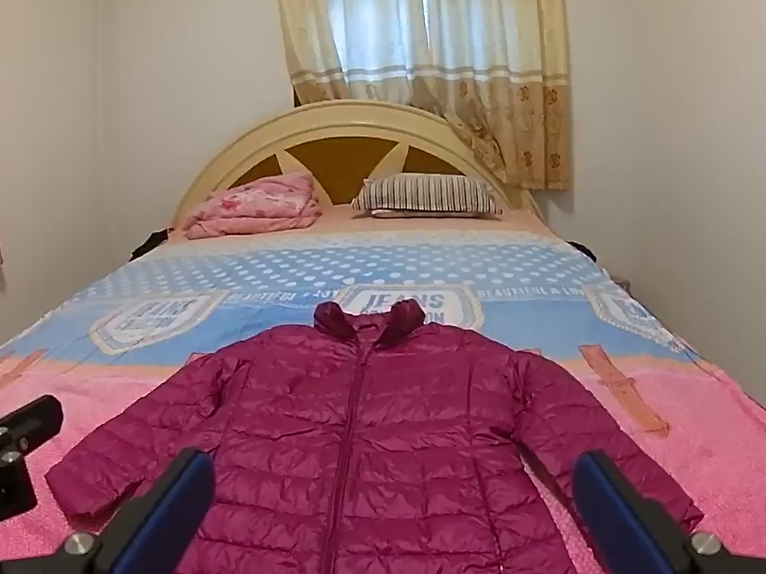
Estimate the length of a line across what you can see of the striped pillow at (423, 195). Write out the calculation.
True size ≈ 55.5 cm
Edges: (359, 195), (491, 195)
Apparent size = 491 - 359 = 132 px
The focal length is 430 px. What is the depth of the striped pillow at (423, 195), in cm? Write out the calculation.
Distance from the camera = focal length · true size / apparent size = 430 · 55.5 / 132 = 180.8 cm
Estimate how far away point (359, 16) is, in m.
1.69
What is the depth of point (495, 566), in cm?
32.5
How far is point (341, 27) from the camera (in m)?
1.73
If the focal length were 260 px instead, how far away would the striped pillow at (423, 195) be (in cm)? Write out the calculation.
Distance from the camera = focal length · true size / apparent size = 260 · 55.5 / 132 = 109.3 cm
